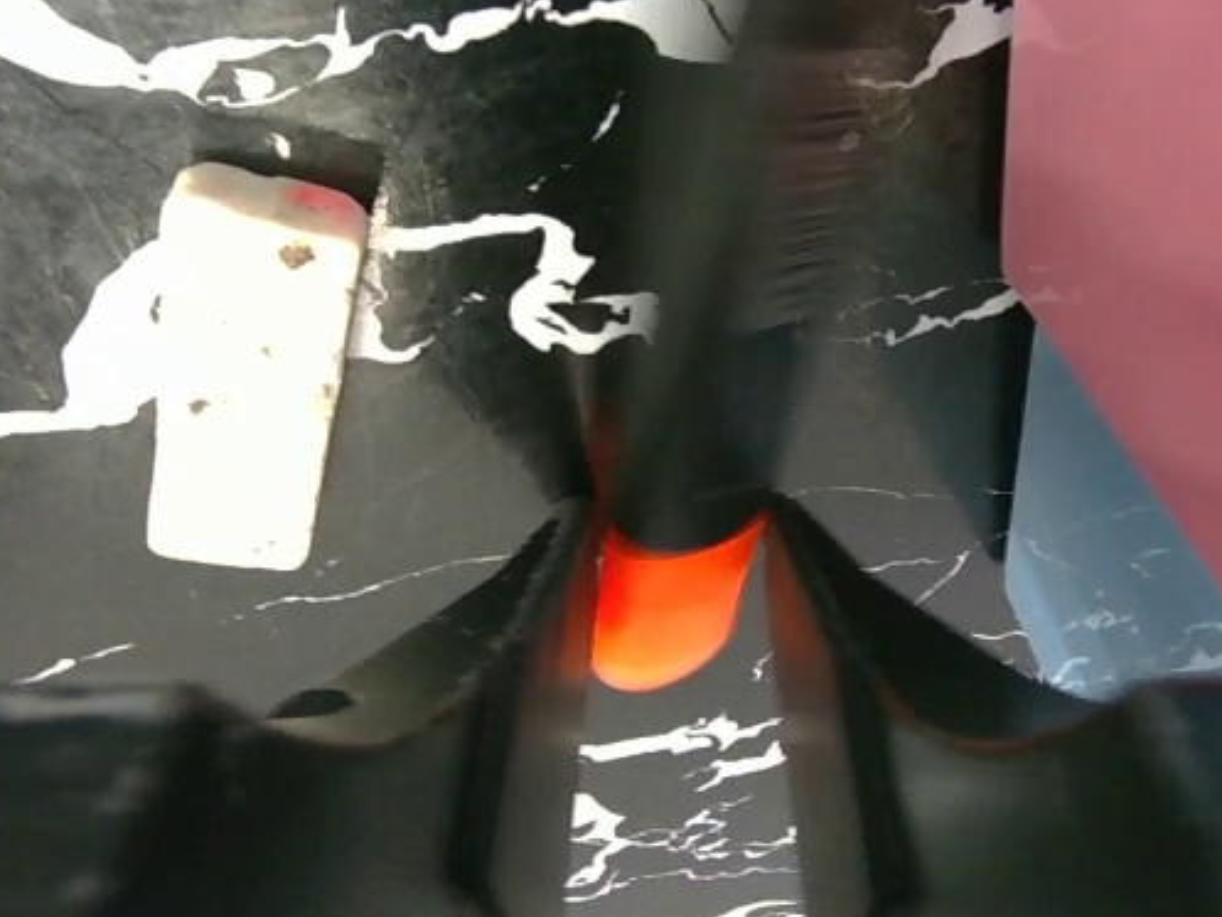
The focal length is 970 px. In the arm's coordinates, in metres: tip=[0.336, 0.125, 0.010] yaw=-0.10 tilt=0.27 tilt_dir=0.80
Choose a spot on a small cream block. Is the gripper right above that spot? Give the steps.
Small cream block: at (261, 249)
Where the gripper would land: (676, 519)
Gap right in the picture: about -0.046 m
Gap up in the picture: about 0.056 m
Picture right, in the arm's axes = (cos(yaw), sin(yaw)) = (cos(-0.10), sin(-0.10)) = (0.995, -0.100)
Picture up, in the arm's axes = (-sin(yaw), cos(yaw)) = (0.100, 0.995)
Move = gap right * picture right + gap up * picture up = -0.046 * (0.995, -0.100) + 0.056 * (0.100, 0.995) = (-0.040, 0.060) m
Goal = tip + move = (0.336, 0.125) + (-0.040, 0.060) = (0.296, 0.185) m
Length of the move = sqrt((-0.040)^2 + 0.060^2) = 0.072 m
Lined up (within 0.02 m)? 0.072 >= 0.02, so no
